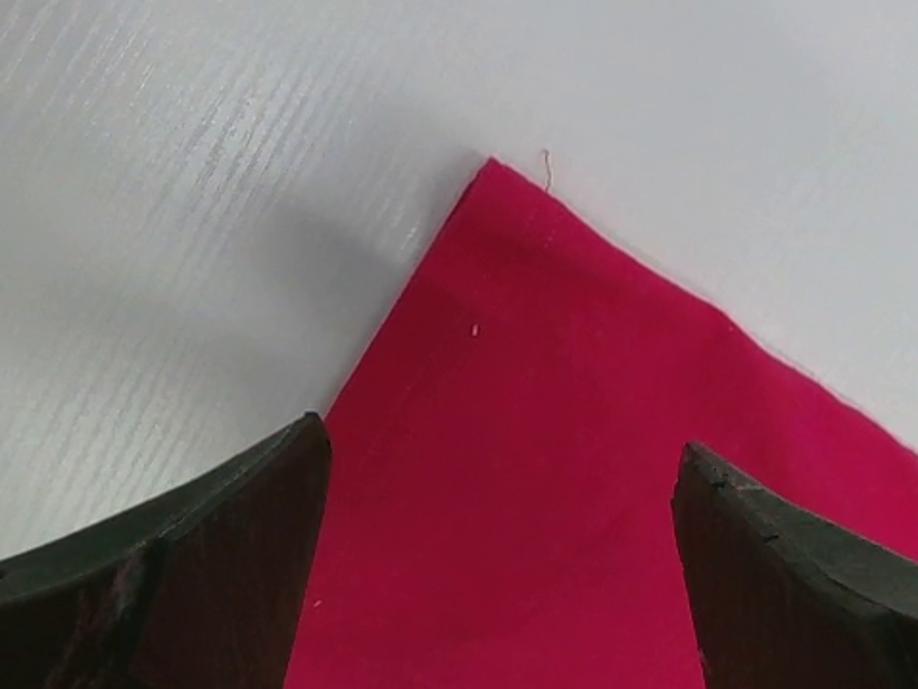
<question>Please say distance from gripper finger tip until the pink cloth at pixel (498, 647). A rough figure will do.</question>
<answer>Looks like 8 cm.</answer>
